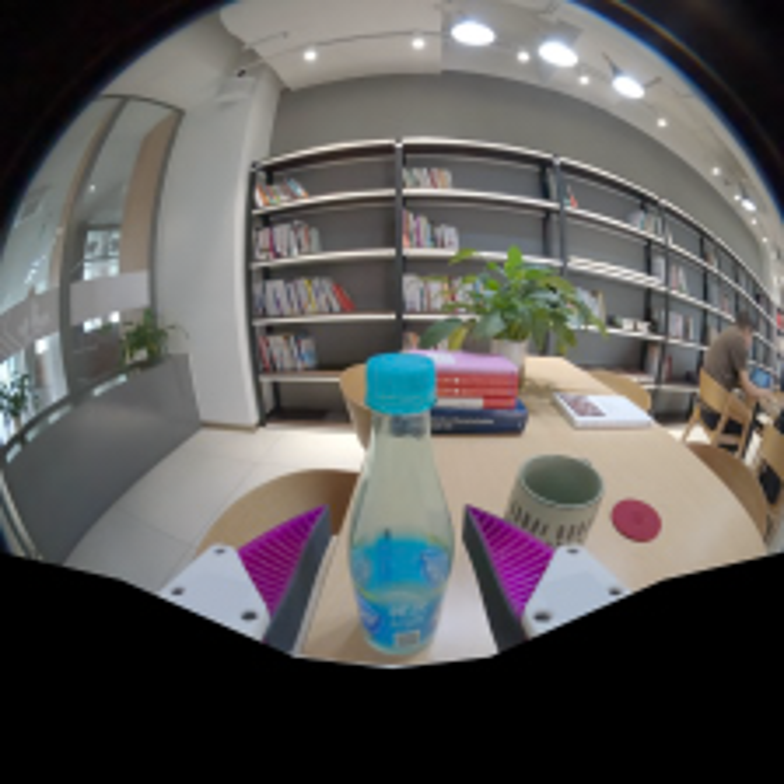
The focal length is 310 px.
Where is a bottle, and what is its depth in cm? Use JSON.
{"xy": [400, 537], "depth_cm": 13.6}
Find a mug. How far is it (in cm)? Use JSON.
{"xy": [544, 509], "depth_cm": 23.1}
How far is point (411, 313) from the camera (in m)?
1.922
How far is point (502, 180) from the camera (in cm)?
173.5
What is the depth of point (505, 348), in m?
0.724
